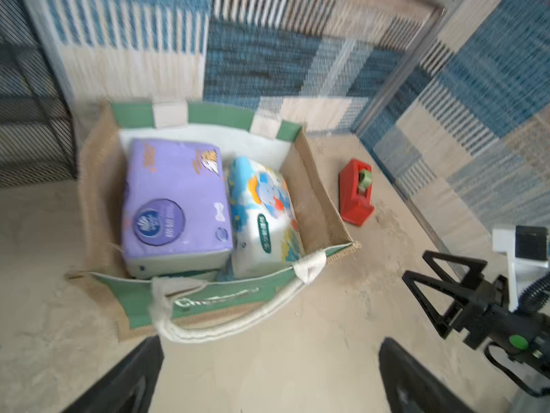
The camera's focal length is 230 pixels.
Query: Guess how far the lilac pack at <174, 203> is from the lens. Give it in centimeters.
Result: The depth is 23.9 cm.
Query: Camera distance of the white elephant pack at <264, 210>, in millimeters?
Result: Depth: 294 mm.
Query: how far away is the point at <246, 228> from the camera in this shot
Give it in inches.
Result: It's roughly 10.9 in from the lens.
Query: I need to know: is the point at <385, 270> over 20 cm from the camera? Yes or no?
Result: Yes.
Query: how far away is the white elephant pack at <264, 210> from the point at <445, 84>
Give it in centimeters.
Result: Somewhere around 61.4 cm.
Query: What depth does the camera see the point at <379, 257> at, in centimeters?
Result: Approximately 53.7 cm.
